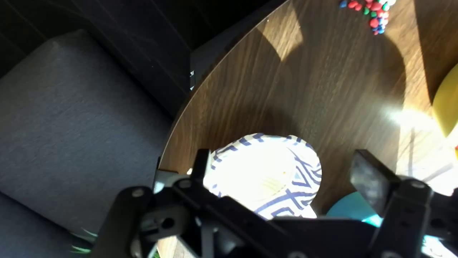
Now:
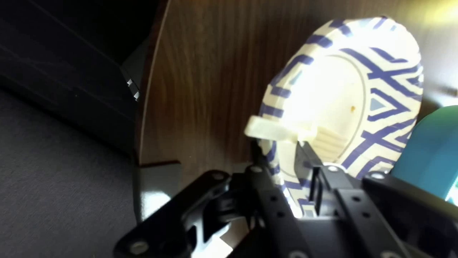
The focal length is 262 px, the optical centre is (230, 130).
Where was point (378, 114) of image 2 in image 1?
[297, 182]
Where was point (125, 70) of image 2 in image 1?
[193, 61]
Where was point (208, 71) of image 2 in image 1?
[201, 136]
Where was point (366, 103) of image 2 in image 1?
[293, 172]
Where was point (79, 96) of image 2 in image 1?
[155, 68]
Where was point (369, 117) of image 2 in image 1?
[292, 182]
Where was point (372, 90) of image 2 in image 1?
[296, 167]
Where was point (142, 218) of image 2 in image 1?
[153, 192]
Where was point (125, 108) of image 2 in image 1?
[185, 86]
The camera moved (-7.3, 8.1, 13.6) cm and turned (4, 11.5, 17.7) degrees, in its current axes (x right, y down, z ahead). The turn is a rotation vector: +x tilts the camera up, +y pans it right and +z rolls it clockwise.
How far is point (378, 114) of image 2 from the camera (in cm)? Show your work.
In image 1: (297, 182)
Lens distortion: small
With the camera's turn undone = (297, 182) rotated by (-4, -11.5, -17.7) degrees = (259, 184)
Parallax in x = 259 - 378 = -119 px
Pixels from centre = 259 - 230 = 29 px
Depth = (focal length * move right - pixels from centre * move ahead) / parallax = (262 * (-7.3) - 29 * 13.6) / (-119) = (-1912.6 - 394.4) / (-119) = -2307 / (-119) = 19.4 cm
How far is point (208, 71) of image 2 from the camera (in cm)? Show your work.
In image 1: (201, 136)
Lens distortion: small
With the camera's turn undone = (201, 136) rotated by (-4, -11.5, -17.7) degrees = (153, 172)
Parallax in y = 172 - 71 = 101 px
Pixels from centre = 172 - 130 = 42 px
Depth = (focal length * move down - pixels from centre * move ahead) / parallax = (262 * 8.1 - 42 * 13.6) / 101 = (2122.2 - 571.2) / 101 = 1551 / 101 = 15.4 cm
